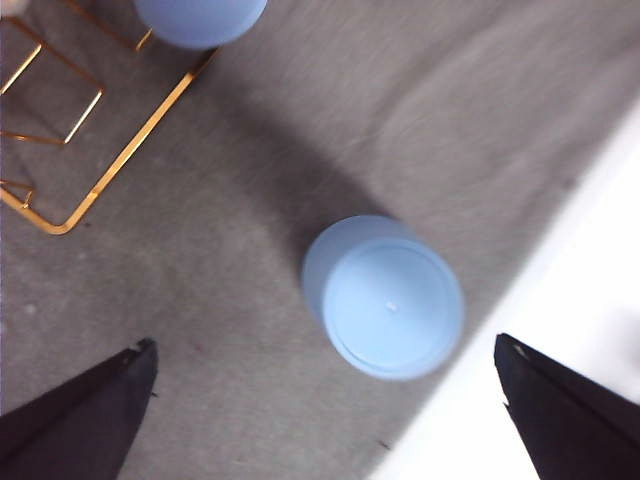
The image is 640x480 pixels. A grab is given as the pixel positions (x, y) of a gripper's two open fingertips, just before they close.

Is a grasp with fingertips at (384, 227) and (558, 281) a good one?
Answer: No

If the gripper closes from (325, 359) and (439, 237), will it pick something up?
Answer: Yes

